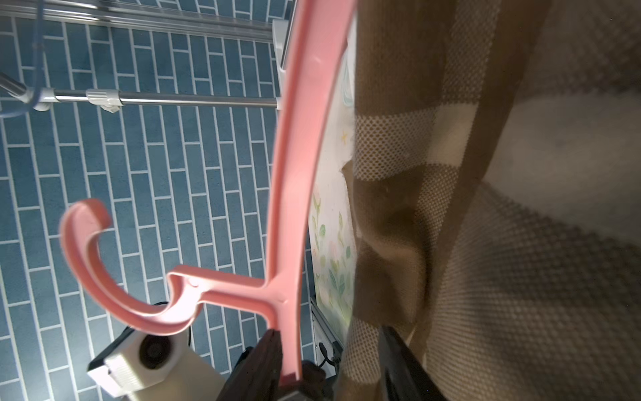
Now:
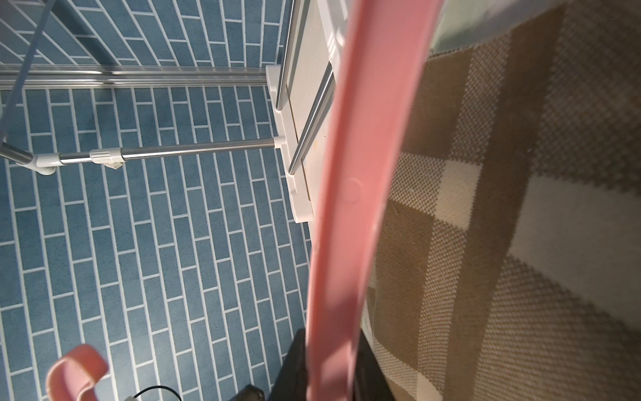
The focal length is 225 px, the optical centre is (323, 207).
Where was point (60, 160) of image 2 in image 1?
[55, 96]
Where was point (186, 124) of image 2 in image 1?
[186, 75]
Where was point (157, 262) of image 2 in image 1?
[153, 213]
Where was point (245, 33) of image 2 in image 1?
out of view
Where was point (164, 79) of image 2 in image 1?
[164, 22]
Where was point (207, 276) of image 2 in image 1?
[202, 232]
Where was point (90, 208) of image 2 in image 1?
[86, 152]
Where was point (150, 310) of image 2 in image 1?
[145, 258]
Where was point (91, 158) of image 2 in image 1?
[87, 98]
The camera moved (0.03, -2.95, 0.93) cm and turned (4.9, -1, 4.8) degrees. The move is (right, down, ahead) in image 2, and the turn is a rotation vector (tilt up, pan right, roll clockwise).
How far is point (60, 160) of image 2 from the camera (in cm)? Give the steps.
Same point in image 1: (55, 96)
Lens distortion: small, but non-square pixels can throw off triangulation
Depth by eye ≈ 42.4 cm
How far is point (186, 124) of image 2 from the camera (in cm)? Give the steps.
Same point in image 1: (186, 75)
Lens distortion: small, but non-square pixels can throw off triangulation
Depth by eye ≈ 58.9 cm
